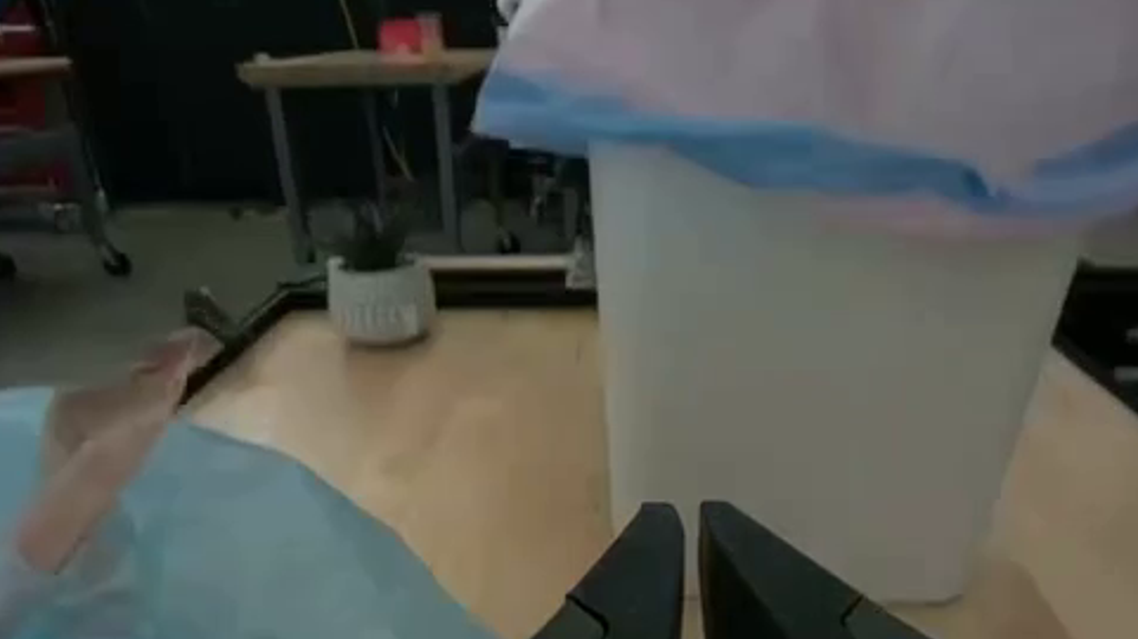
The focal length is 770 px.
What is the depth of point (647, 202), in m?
0.285
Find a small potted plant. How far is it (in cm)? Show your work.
Location: (377, 280)
Edge pixels: (382, 214), (382, 344)
Size in the image = 344 - 214 = 130 px
Real size ≈ 12.1 cm
Depth = focal length · real size / size in the image = 770 · 12.1 / 130 = 71.7 cm
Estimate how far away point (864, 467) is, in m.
0.336
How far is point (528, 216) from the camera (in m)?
3.857
